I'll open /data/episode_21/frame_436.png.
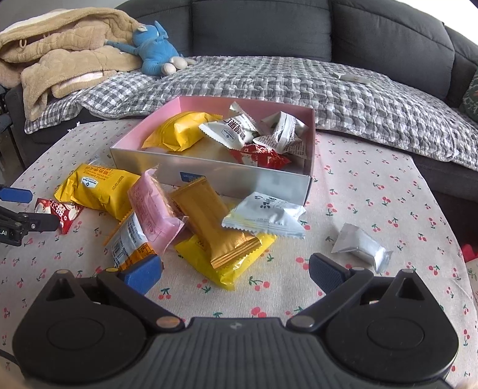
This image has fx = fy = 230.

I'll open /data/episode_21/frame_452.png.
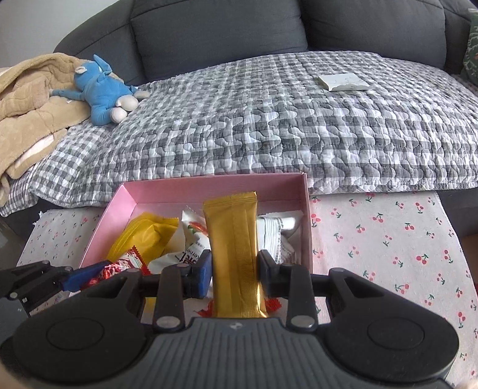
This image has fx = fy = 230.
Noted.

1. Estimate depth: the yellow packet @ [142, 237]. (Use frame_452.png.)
Approx. 22.7 centimeters
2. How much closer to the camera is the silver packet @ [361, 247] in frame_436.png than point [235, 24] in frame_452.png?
37.6 centimeters
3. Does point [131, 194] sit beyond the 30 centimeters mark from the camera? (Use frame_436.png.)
No
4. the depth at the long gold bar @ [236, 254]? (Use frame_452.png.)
Approx. 12.8 centimeters
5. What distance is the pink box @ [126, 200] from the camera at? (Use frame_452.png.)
Approx. 30.4 centimeters
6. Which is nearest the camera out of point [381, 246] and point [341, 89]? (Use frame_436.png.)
Point [381, 246]
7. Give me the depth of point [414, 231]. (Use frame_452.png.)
Approx. 21.0 centimeters
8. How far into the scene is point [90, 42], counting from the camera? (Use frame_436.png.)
Approx. 60.1 centimeters
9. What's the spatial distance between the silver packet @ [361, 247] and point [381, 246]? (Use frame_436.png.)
Approx. 2.5 centimeters
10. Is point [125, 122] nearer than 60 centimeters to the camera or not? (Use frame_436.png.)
Yes
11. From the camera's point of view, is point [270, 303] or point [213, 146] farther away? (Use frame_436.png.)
Point [213, 146]
